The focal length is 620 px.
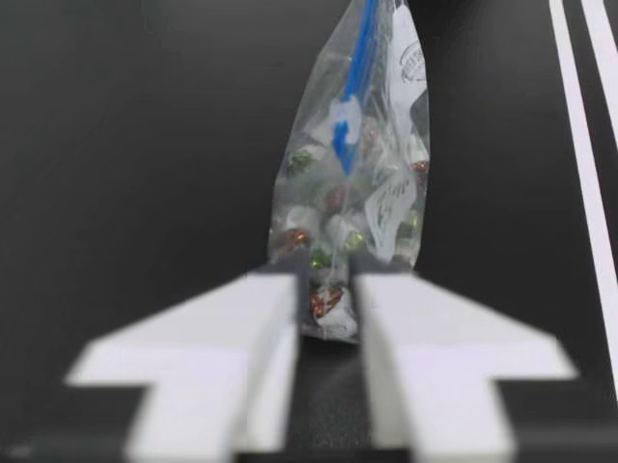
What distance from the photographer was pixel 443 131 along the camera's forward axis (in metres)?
0.393

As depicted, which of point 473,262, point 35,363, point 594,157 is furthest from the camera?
point 594,157

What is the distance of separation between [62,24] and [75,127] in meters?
0.114

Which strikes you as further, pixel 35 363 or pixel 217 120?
pixel 217 120

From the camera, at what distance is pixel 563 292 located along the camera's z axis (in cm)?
32.0

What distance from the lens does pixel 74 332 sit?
0.292 meters

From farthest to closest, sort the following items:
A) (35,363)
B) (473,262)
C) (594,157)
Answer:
(594,157), (473,262), (35,363)

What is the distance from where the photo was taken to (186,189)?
35.2 centimetres

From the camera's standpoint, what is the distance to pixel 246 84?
16.25 inches

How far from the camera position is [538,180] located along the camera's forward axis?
1.216ft

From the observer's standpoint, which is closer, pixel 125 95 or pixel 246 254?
pixel 246 254

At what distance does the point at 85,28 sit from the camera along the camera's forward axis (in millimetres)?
444

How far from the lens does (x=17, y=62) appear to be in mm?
416

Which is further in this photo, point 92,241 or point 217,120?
point 217,120

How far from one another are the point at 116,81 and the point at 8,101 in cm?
6.7

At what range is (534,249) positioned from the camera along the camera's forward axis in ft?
1.106

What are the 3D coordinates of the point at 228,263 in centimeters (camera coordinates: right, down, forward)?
(-5.2, 1.9, 32.1)

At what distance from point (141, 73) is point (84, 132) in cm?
6.4

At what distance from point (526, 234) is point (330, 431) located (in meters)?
0.159

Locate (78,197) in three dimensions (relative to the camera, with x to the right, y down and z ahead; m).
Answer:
(-0.140, -0.017, 0.344)

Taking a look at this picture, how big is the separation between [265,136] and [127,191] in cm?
8.9

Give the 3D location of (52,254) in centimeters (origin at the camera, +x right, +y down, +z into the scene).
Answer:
(-14.3, 1.4, 31.9)

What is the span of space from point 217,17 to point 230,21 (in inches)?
0.43
